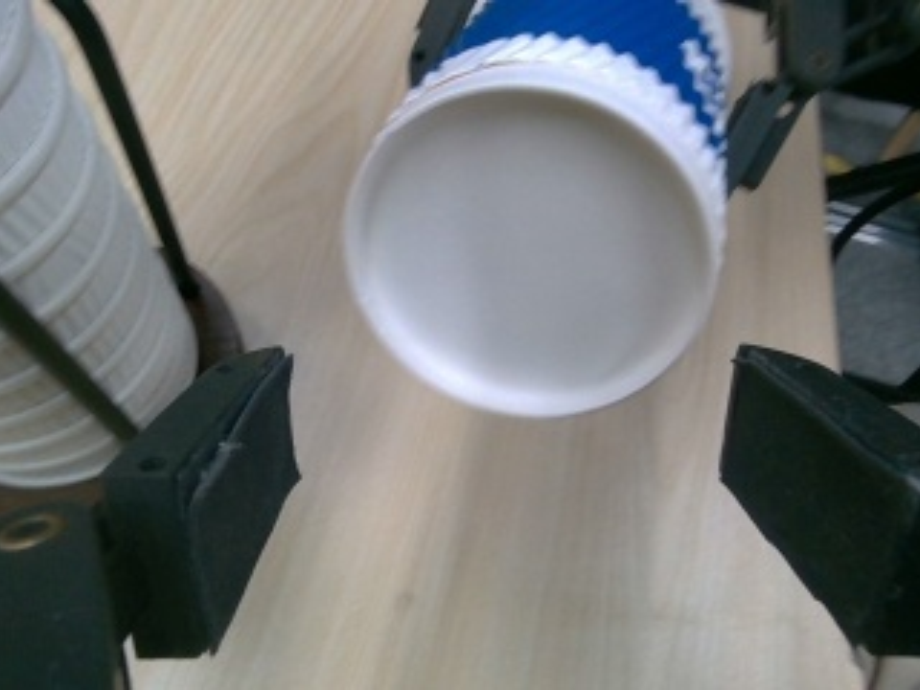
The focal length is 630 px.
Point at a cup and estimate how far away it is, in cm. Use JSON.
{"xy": [536, 217], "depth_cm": 9.2}
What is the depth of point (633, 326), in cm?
9.8
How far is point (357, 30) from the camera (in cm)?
33.4
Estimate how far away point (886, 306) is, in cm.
113.6
